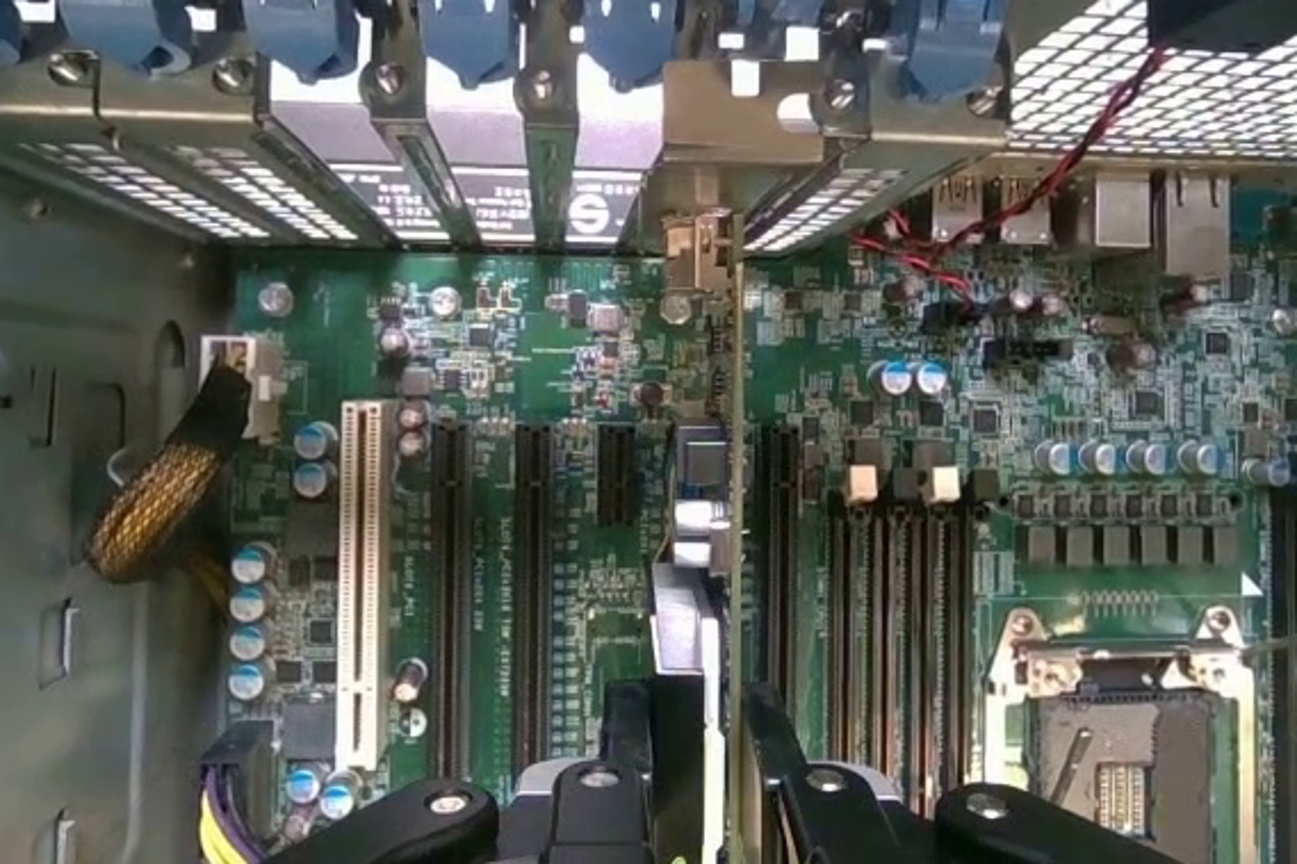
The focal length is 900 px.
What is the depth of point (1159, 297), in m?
0.24
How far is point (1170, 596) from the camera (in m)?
0.24
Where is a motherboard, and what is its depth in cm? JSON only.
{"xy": [1015, 479], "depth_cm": 23.8}
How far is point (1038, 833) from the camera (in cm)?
8.6
